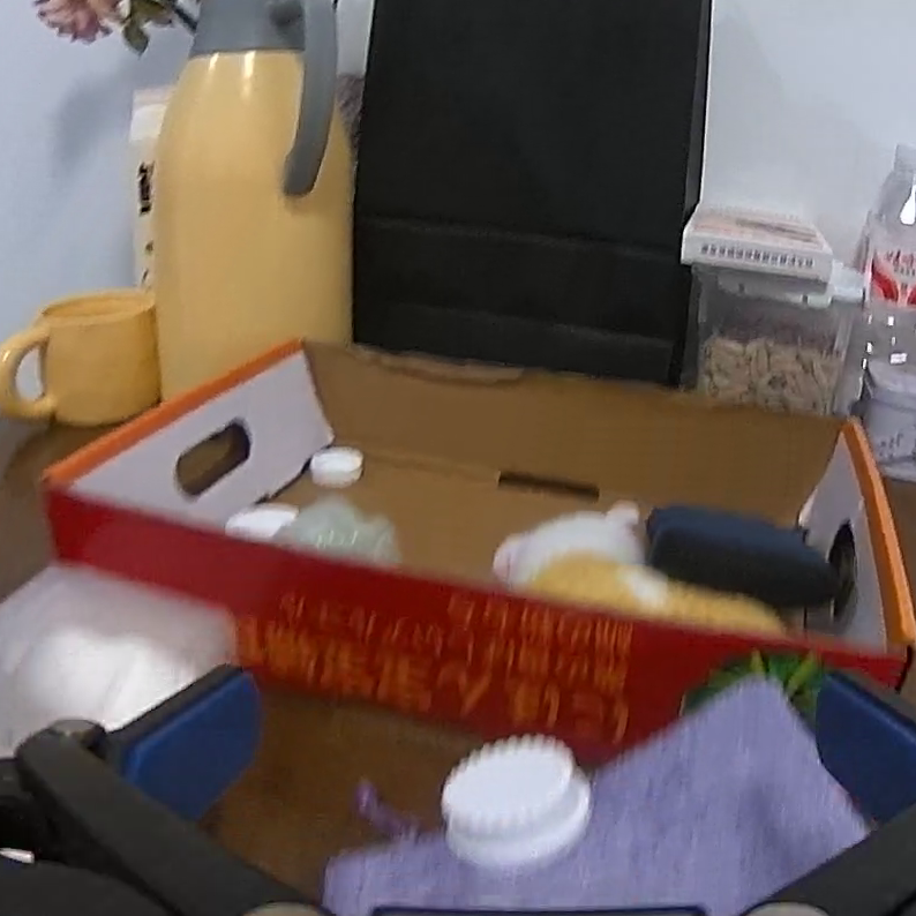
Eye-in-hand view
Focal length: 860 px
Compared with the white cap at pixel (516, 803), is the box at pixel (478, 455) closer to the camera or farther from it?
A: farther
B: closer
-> A
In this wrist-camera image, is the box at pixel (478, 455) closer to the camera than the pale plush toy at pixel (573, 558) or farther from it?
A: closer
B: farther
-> B
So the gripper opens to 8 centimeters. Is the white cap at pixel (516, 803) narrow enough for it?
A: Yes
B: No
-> A
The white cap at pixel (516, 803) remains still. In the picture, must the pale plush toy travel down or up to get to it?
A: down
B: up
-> A
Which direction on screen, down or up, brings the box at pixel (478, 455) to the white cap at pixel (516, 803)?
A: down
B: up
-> A
